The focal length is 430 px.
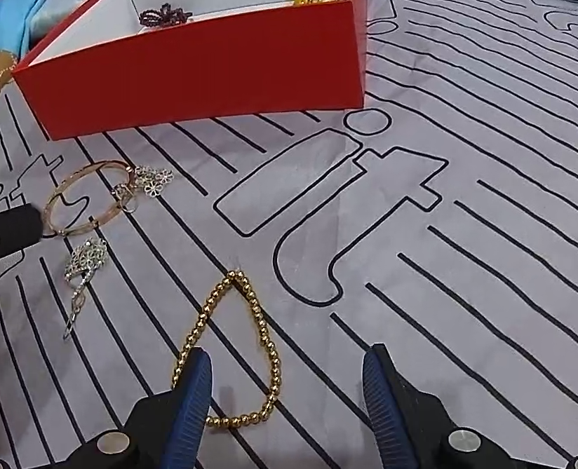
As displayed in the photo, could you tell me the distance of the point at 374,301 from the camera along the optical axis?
163 millimetres

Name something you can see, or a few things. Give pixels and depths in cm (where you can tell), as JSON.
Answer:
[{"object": "silver brooch", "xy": [85, 266], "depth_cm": 20.4}, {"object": "rose-gold bangle", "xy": [88, 202]}, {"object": "red box", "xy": [214, 76], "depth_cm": 23.0}, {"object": "gold bead bracelet", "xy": [236, 350]}]

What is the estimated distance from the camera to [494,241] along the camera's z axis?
0.544ft

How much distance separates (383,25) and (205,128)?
0.157m

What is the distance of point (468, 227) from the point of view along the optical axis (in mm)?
173

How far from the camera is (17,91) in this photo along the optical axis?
1.229 ft

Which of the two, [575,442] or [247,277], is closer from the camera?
[575,442]

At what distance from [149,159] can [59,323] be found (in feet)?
0.353

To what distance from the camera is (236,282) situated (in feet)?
0.590

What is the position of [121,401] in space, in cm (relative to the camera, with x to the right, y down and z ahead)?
(-6.7, 6.7, 15.6)

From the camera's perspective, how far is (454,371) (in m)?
0.139

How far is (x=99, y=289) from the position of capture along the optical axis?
7.60 inches

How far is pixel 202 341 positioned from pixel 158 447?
0.090 metres

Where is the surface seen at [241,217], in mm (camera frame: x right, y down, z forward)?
(-22, -8, 201)

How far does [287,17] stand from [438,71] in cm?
10.4

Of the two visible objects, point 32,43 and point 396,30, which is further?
point 32,43

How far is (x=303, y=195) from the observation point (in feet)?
0.662

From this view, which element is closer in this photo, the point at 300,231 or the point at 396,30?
the point at 300,231
